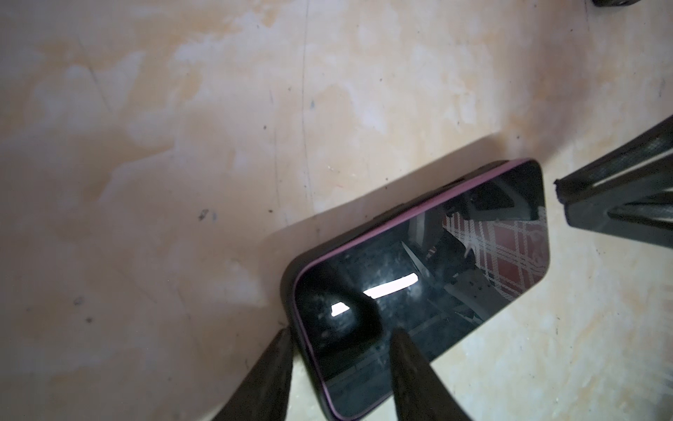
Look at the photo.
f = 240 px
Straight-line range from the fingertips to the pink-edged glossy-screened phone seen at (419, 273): 4 cm.
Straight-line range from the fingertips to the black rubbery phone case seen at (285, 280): 3 cm.
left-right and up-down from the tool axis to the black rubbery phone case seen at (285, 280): Left: 2 cm; up: 2 cm.
